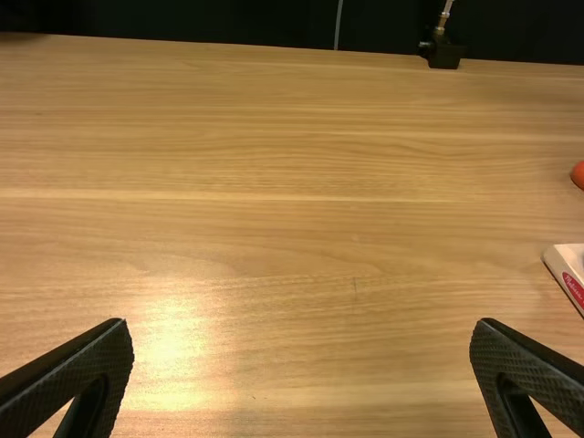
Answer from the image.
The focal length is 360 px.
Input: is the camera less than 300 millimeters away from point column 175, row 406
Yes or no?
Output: Yes.
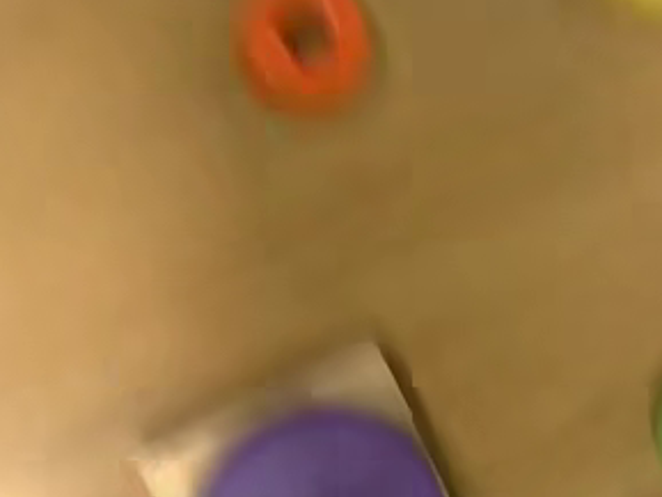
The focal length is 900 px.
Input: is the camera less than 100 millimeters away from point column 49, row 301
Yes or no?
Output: No.
